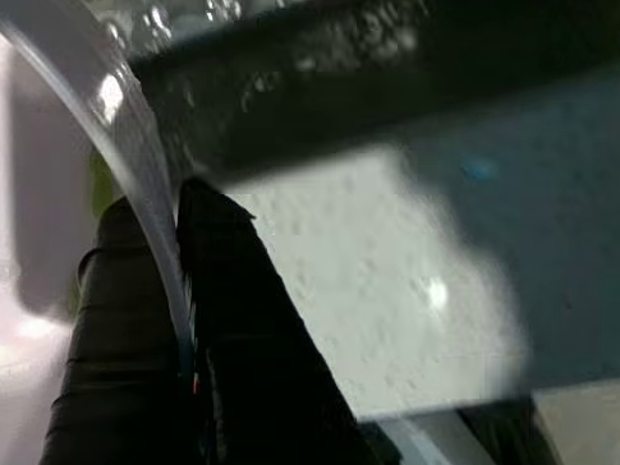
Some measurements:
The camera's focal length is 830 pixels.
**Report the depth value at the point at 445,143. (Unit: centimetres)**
26.4

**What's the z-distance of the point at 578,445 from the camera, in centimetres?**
124.1

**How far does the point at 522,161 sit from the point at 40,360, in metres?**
0.162

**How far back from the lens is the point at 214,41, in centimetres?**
47.9

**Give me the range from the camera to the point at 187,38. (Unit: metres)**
0.480

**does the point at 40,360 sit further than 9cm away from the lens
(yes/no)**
yes

